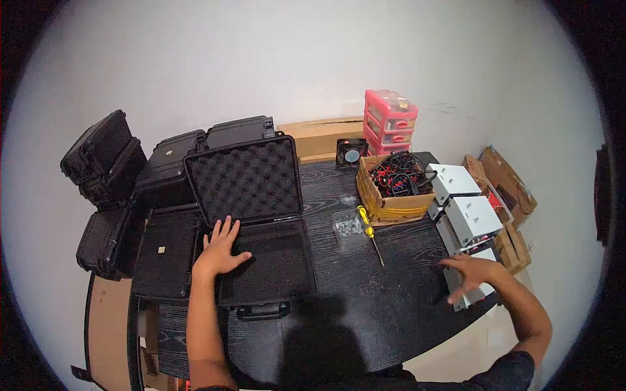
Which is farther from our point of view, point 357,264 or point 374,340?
point 357,264

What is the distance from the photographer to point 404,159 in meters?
0.613

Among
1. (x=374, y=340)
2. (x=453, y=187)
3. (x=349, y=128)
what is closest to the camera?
(x=374, y=340)

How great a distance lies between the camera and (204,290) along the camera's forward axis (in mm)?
344

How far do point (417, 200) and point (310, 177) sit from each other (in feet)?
1.355

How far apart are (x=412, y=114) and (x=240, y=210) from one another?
2.056ft

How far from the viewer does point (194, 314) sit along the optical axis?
31.7cm

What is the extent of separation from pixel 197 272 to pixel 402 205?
549mm

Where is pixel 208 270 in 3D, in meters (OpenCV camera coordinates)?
(-0.203, 0.159, 0.362)

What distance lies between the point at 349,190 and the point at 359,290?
1.208 ft

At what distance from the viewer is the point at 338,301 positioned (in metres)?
0.460

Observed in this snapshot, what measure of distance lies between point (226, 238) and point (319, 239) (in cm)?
27.5

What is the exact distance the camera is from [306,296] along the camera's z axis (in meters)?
0.472

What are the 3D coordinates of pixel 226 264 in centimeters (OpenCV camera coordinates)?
(-17.5, 15.5, 40.2)

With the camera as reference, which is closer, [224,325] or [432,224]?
[224,325]

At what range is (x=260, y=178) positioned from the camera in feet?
1.570

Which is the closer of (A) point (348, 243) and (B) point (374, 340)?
(B) point (374, 340)

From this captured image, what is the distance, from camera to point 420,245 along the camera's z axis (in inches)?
21.36

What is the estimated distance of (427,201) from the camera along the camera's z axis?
52.9 cm

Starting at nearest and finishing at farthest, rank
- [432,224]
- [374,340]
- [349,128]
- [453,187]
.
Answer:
[374,340], [453,187], [432,224], [349,128]

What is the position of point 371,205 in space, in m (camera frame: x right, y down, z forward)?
(0.202, 0.031, 0.579)

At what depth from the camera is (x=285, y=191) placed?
1.652ft

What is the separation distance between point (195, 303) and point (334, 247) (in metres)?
0.407
